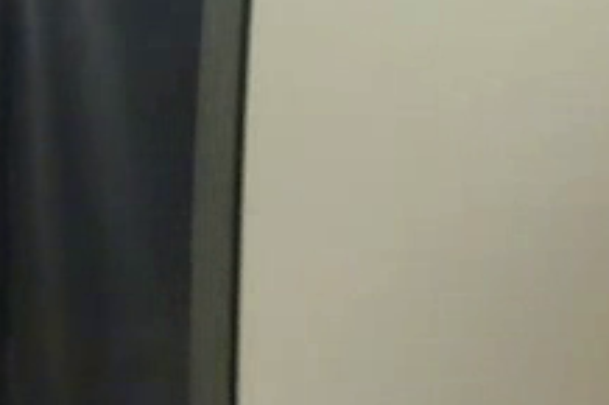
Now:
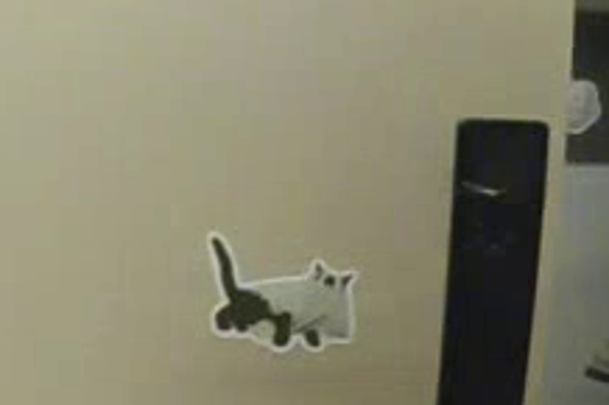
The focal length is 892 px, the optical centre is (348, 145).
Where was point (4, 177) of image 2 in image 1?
[390, 397]
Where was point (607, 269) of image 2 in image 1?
out of view
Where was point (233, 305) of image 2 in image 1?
out of view
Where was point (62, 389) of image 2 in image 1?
out of view
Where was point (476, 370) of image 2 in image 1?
out of view
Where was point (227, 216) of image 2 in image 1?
out of view
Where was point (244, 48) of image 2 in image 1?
out of view
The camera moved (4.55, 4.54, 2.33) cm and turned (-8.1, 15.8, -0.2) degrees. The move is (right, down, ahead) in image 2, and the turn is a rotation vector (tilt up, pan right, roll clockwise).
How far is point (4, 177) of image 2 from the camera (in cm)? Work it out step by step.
Same point in image 1: (390, 397)
Lens distortion: too large to triangulate
Depth by eye ≈ 28.5 cm
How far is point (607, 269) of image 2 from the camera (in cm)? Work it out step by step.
Same point in image 1: out of view, so can't triangulate
Depth by eye ≈ 60.9 cm
